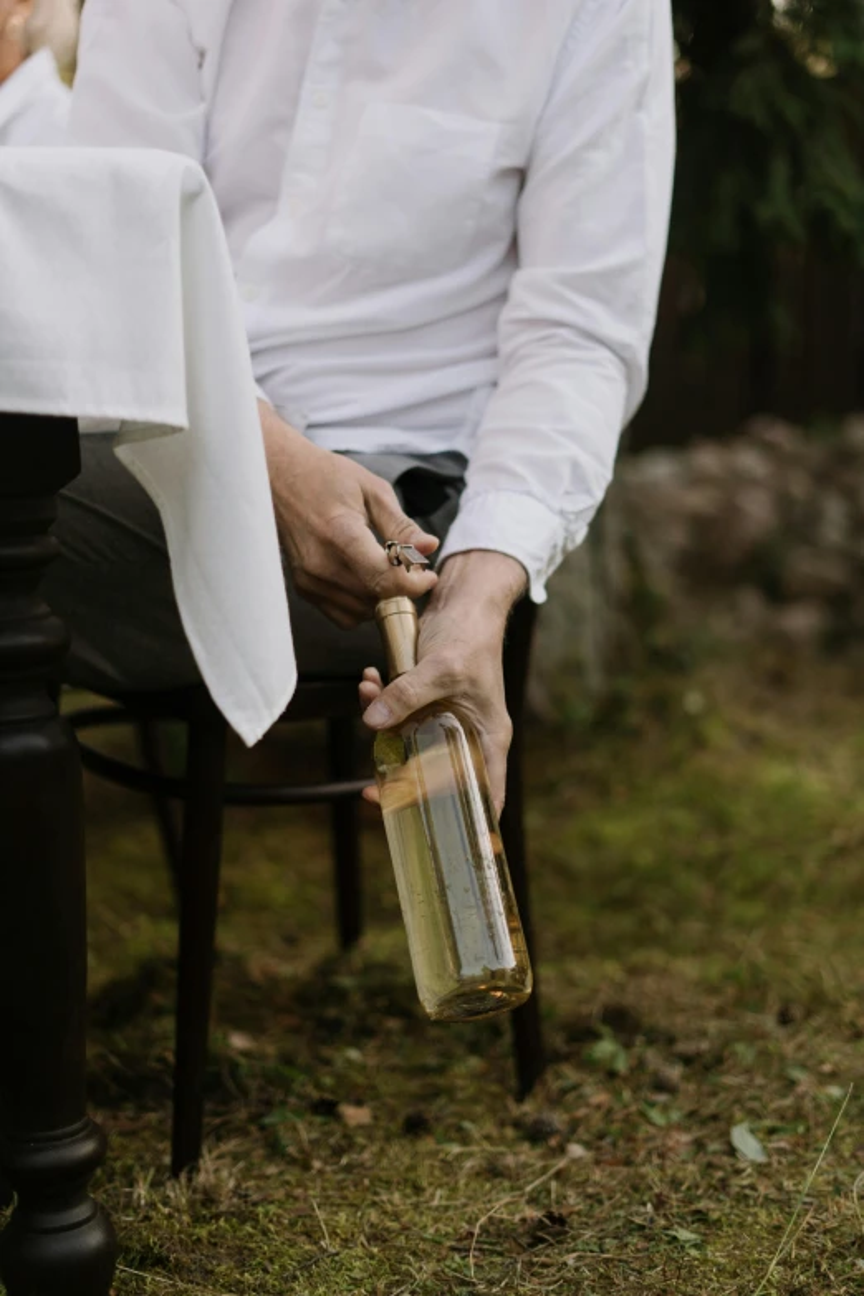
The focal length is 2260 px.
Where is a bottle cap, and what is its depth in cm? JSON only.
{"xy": [398, 634], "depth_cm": 153.0}
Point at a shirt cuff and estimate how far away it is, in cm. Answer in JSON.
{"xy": [513, 533], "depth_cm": 168.8}
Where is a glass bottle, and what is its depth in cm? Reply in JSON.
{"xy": [447, 853], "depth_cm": 147.6}
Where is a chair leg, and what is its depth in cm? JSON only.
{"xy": [517, 846], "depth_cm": 193.3}
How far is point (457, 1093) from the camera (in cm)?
198.2
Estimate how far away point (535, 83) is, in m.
1.78
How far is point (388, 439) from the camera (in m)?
1.82
